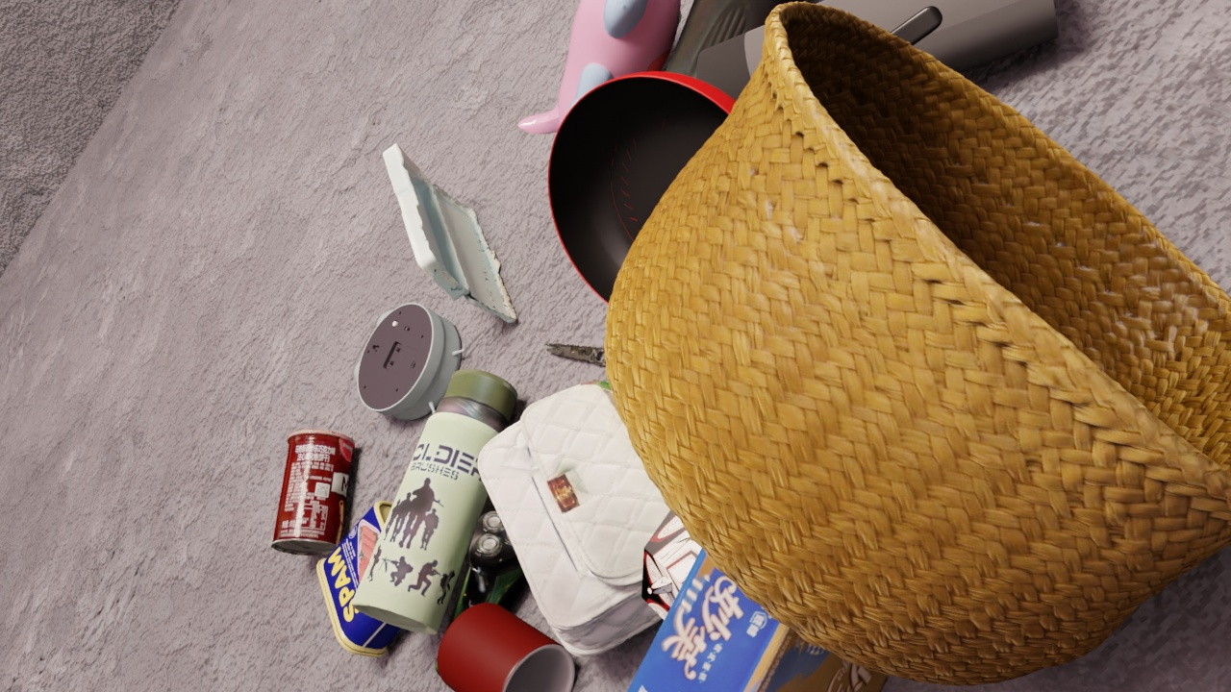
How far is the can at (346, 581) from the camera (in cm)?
83.8
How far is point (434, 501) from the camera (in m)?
0.74
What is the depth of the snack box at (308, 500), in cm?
94.5
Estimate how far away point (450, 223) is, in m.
0.88
